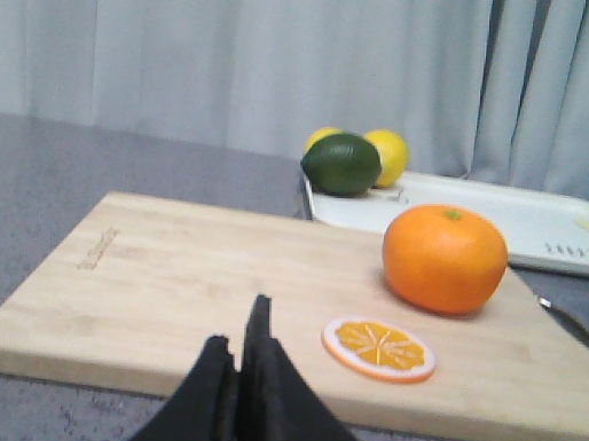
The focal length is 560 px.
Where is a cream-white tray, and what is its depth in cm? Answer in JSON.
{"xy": [547, 239], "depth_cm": 58.6}
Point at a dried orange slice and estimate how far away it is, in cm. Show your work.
Pixel: (381, 349)
Endpoints: (324, 330), (433, 369)
Size in pixels = √((433 - 324)² + (369 - 330)²) = 116 px
Actual size ≈ 5.7 cm
Depth = focal length × actual size / size in pixels = 560 × 5.7 / 116 = 27.5 cm
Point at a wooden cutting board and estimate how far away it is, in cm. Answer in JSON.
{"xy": [154, 275], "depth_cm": 34.2}
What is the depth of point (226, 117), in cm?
77.2
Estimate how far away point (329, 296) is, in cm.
35.2
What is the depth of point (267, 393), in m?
0.091
